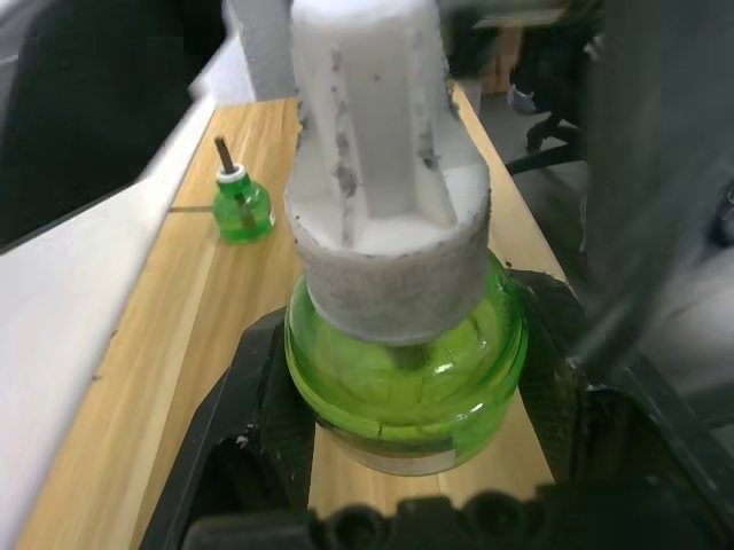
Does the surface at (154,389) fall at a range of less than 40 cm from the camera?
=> Yes.
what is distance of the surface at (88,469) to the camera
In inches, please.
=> Its depth is about 9.5 in.
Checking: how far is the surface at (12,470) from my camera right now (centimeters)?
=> I'd say 23.7 cm.
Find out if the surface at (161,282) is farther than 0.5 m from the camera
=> No.
